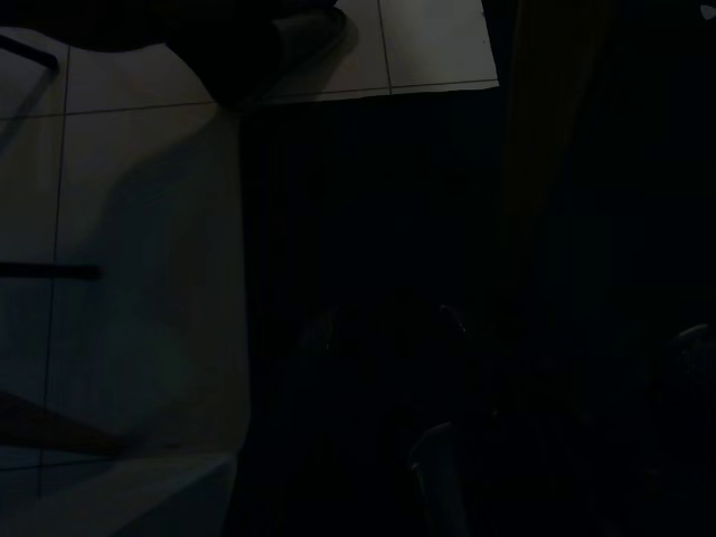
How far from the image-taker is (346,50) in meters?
0.87

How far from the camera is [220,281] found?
2.510ft

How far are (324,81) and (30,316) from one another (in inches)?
26.27

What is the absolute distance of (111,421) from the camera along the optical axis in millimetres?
715

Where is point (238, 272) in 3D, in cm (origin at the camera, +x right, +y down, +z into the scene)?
(-20.8, 0.6, 76.8)

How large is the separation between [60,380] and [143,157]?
41.0cm

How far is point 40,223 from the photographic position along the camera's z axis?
2.587 ft

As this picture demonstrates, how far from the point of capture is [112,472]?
2.113ft

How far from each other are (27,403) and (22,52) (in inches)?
26.73

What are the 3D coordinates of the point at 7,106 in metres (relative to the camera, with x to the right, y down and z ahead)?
(-0.669, -0.307, 0.840)

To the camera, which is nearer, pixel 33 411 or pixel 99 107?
pixel 33 411

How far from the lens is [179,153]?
820mm

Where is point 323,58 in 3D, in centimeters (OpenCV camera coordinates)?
(-7.1, -40.6, 86.4)

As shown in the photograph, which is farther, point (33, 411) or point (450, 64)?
point (450, 64)

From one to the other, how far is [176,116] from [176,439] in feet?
1.88

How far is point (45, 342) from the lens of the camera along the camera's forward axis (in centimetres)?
74.5

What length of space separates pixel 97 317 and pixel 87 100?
16.47 inches

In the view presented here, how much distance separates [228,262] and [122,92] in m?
0.40

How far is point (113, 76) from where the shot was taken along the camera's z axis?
0.85m

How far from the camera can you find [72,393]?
2.381ft
